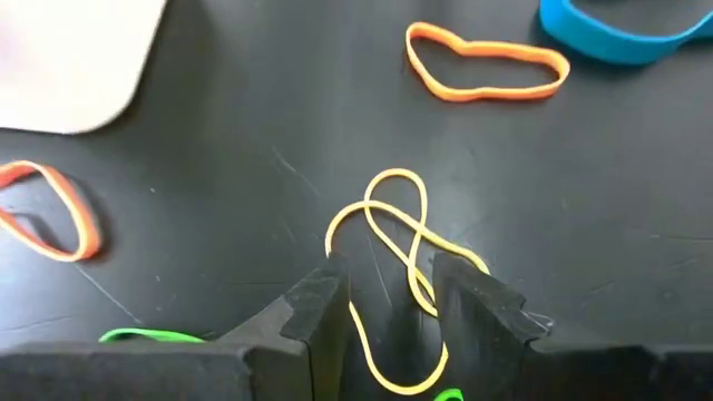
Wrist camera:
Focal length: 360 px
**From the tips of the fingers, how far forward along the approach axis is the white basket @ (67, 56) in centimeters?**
Around 8.0 cm.

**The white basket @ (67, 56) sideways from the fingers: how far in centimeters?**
14.5 cm to the left.

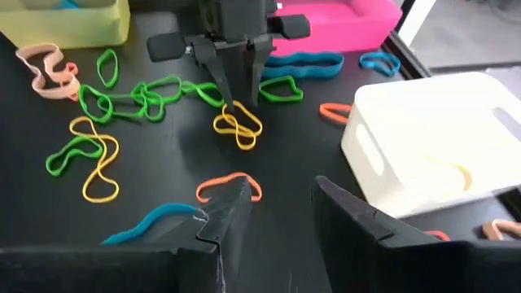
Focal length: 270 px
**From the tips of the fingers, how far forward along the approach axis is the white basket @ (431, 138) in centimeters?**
Around 24.2 cm.

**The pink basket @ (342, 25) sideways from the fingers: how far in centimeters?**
12.2 cm to the right.

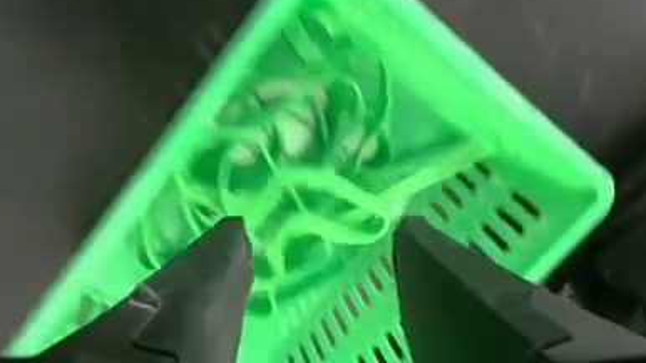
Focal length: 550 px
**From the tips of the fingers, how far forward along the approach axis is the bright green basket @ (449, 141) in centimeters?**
Around 8.3 cm.

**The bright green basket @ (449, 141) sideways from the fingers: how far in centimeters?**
4.9 cm to the right.

